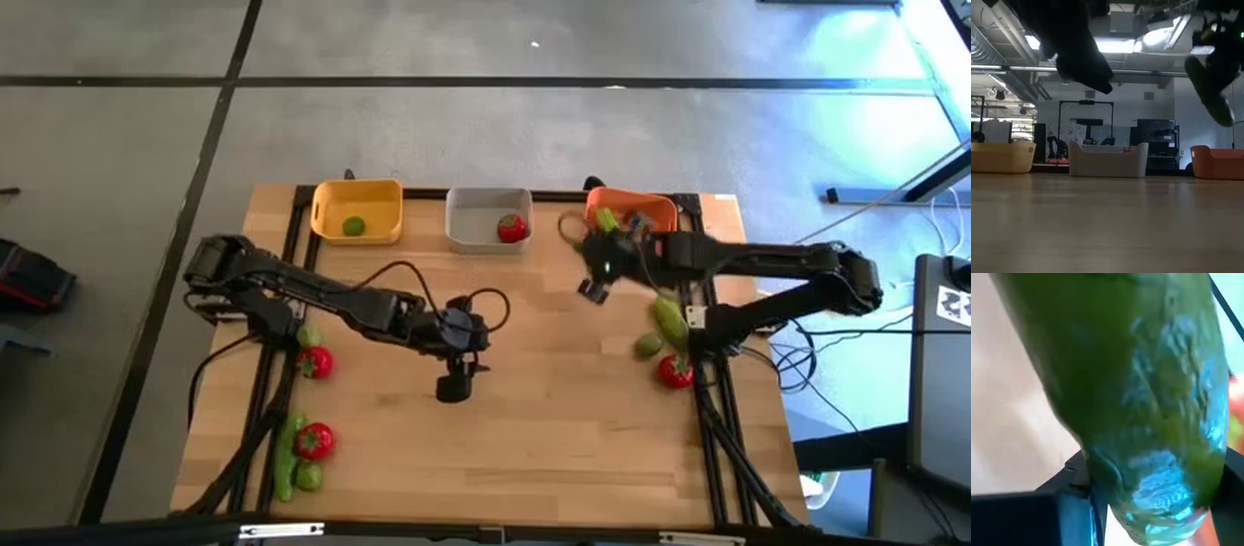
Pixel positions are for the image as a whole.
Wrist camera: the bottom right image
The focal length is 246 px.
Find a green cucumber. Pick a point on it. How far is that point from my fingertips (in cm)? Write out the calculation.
Where the fingertips would meet: at (1156, 452), depth ≈ 10.9 cm
Green cucumber: at (1132, 387), depth ≈ 5.7 cm
Ahead = object depth - fingertip depth = 5.7 - 10.9 = -5.2 cm
Right of the fingertips ≈ -1.0 cm
Down from the fingertips ≈ -2.4 cm
Distance = √(ahead² + right² + down²) = √((-5.2)² + (-1.0)² + (-2.4)²) = 5.8 cm
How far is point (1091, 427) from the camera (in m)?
0.061
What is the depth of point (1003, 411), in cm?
23.0
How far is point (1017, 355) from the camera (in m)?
0.247
